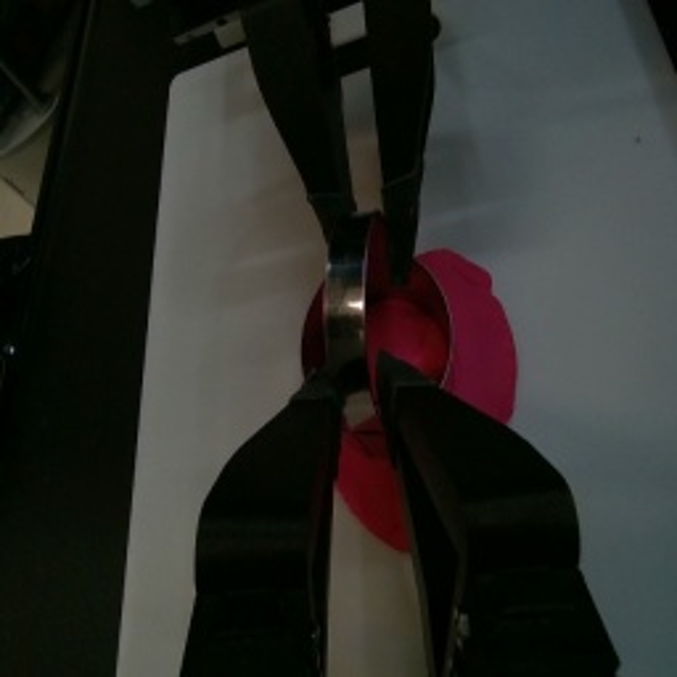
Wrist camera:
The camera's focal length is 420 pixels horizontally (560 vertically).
### Range to the surface at (490, 85) in cm? Format: JSON
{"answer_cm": 20.9}

### Range to the surface at (564, 572) in cm? Format: JSON
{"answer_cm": 7.1}

### Range to the surface at (117, 435) in cm? Format: JSON
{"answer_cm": 20.8}

### Range to the surface at (360, 104) in cm? Format: JSON
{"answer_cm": 22.4}

### Range to the surface at (202, 72) in cm? Format: JSON
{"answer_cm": 25.8}

### Range to the surface at (638, 646) in cm? Format: JSON
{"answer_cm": 13.8}

### The surface at (585, 305) — depth in cm? Format: JSON
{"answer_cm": 17.2}

